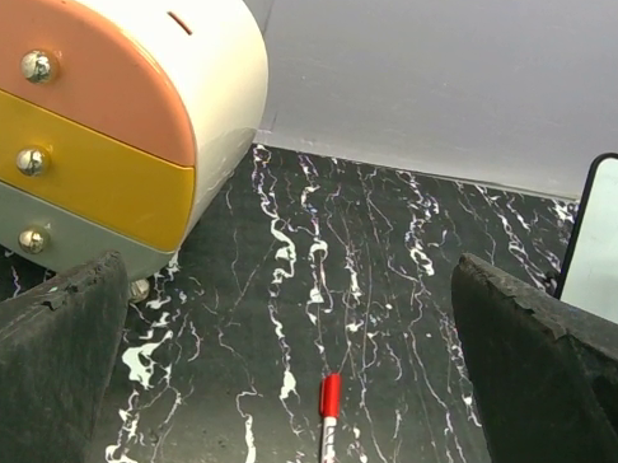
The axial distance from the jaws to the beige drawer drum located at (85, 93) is 20 centimetres.
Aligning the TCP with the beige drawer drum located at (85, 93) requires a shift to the left.
